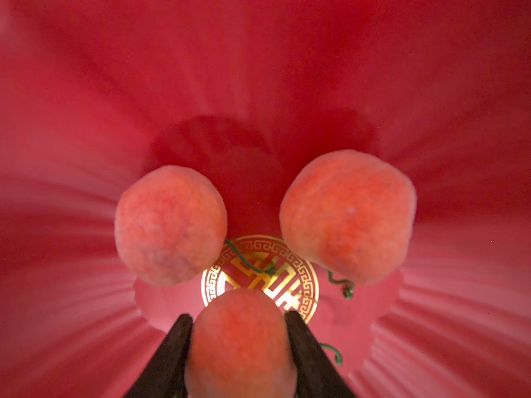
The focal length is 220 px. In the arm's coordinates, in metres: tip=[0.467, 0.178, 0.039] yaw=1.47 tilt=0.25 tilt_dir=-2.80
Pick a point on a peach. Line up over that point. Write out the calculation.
Peach: pixel (170, 224)
Where the gripper would land: (244, 291)
Gap right in the picture ~ -0.021 m
Gap up in the picture ~ 0.047 m
Picture right, in the arm's axes = (cos(yaw), sin(yaw)) = (cos(1.47), sin(1.47)) = (0.101, 0.995)
Picture up, in the arm's axes = (-sin(yaw), cos(yaw)) = (-0.995, 0.101)
Move = gap right * picture right + gap up * picture up = -0.021 * (0.101, 0.995) + 0.047 * (-0.995, 0.101) = (-0.049, -0.016) m
Target = tip + move = (0.467, 0.178) + (-0.049, -0.016) = (0.418, 0.162) m
Length of the move = sqrt((-0.049)**2 + (-0.016)**2) = 0.052 m
Already lined up (within 0.02 m)? 0.052 >= 0.02, so no
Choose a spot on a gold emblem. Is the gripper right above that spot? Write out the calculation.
Gold emblem: pixel (291, 286)
Where the gripper would land: (244, 291)
Gap right in the picture ~ 0.024 m
Gap up in the picture ~ 0.004 m
Picture right, in the arm's axes = (cos(yaw), sin(yaw)) = (cos(1.47), sin(1.47)) = (0.101, 0.995)
Picture up, in the arm's axes = (-sin(yaw), cos(yaw)) = (-0.995, 0.101)
Move = gap right * picture right + gap up * picture up = 0.024 * (0.101, 0.995) + 0.004 * (-0.995, 0.101) = (-0.002, 0.024) m
Target = tip + move = (0.467, 0.178) + (-0.002, 0.024) = (0.465, 0.202) m
Length of the move = sqrt((-0.002)**2 + 0.024**2) = 0.024 m
Lined up (within 0.02 m)? 0.024 >= 0.02, so no
